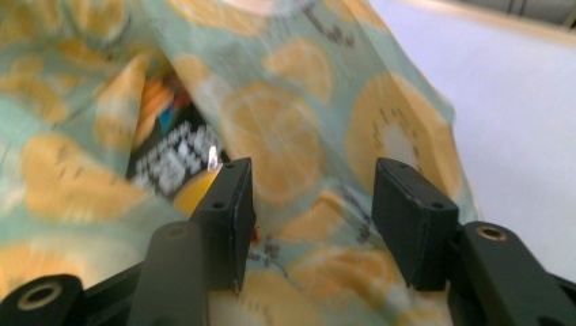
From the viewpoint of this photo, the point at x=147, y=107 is 17.2 centimeters away.
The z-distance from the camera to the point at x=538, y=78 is 23.6 centimeters.
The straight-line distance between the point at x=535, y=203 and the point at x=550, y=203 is 0.8 centimeters.
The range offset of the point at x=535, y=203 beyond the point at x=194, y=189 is 6.8 centimeters.
